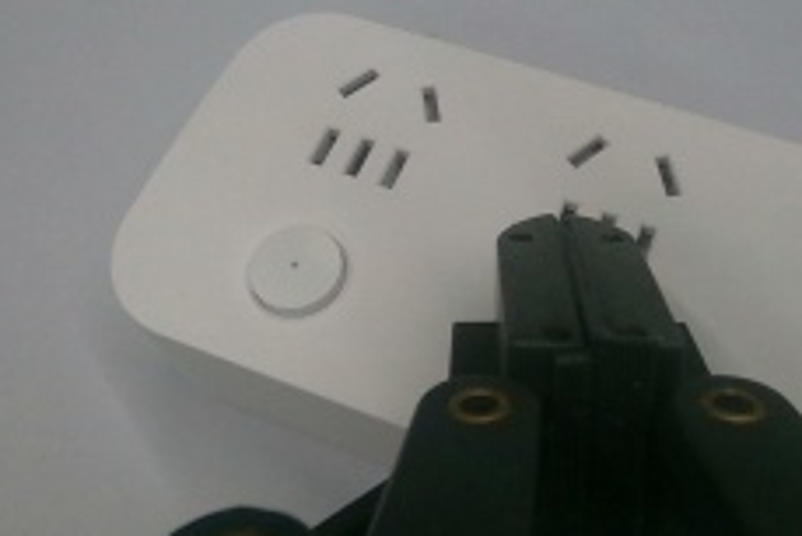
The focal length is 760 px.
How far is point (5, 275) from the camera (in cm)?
15.2
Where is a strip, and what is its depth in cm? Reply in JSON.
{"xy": [264, 148], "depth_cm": 12.8}
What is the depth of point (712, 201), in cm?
12.3
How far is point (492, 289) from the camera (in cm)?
11.4
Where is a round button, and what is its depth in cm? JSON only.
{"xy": [295, 271], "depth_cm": 11.6}
